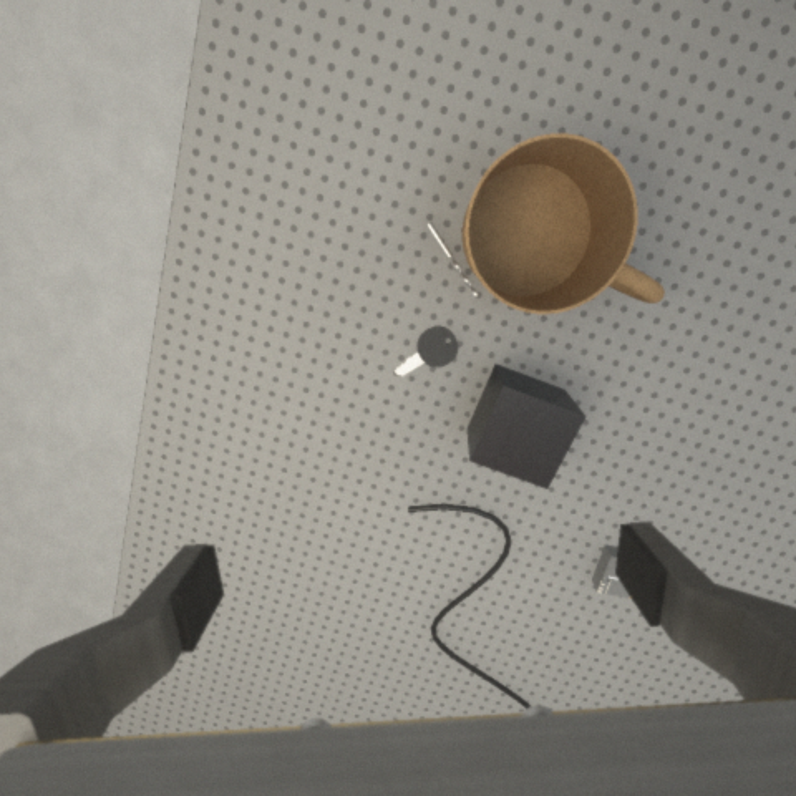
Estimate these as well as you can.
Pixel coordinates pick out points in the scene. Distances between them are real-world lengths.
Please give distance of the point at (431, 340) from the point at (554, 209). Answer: 10.8 cm.
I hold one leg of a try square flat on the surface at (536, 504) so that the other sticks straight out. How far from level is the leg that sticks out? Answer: 90 degrees.
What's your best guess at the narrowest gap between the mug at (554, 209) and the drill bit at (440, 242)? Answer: 0.4 cm.
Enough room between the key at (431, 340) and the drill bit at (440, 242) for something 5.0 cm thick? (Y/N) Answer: N.
